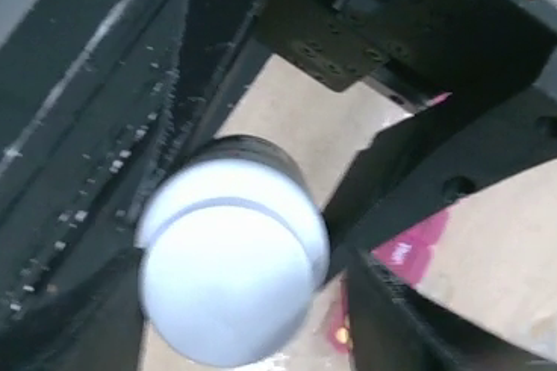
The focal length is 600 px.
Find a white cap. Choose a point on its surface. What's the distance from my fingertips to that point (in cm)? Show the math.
Where the fingertips would meet: pixel (246, 261), depth ~ 14.9 cm
White cap: pixel (232, 233), depth ~ 12.9 cm
Ahead = object depth - fingertip depth = 12.9 - 14.9 = -2.0 cm
Right of the fingertips ~ -0.3 cm
Down from the fingertips ~ -0.8 cm
Distance = sqrt(ahead**2 + right**2 + down**2) = sqrt((-2.0)**2 + (-0.3)**2 + (-0.8)**2) = 2.2 cm
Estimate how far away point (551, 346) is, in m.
0.409
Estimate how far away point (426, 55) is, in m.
0.156
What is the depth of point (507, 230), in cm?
41.4
